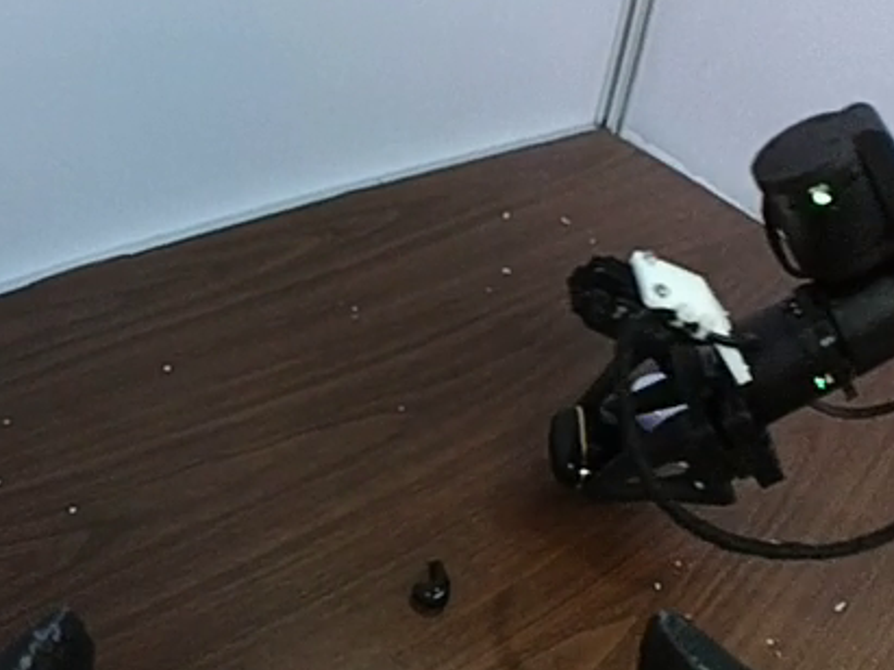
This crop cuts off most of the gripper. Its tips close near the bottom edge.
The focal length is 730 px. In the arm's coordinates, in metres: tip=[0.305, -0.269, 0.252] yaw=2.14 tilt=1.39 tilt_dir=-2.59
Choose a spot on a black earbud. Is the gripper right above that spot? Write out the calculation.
Black earbud: at (429, 594)
Going straight down, the gripper lands: below the image
Offset right in the image ≈ 0.054 m
Offset up in the image ≈ 0.149 m
Image right, in the arm's axes = (cos(yaw), sin(yaw)) = (cos(2.14), sin(2.14)) = (-0.539, 0.842)
Image up, in the arm's axes = (-sin(yaw), cos(yaw)) = (-0.842, -0.539)
Move = offset right · image right + offset up · image up = 0.054 · (-0.539, 0.842) + 0.149 · (-0.842, -0.539) = (-0.155, -0.035) m
Goal = tip + move = (0.305, -0.269) + (-0.155, -0.035) = (0.150, -0.304) m
Distance to move = √((-0.155)² + (-0.035)²) = 0.159 m
Lined up (within 0.02 m)? 0.159 ≥ 0.02, so no
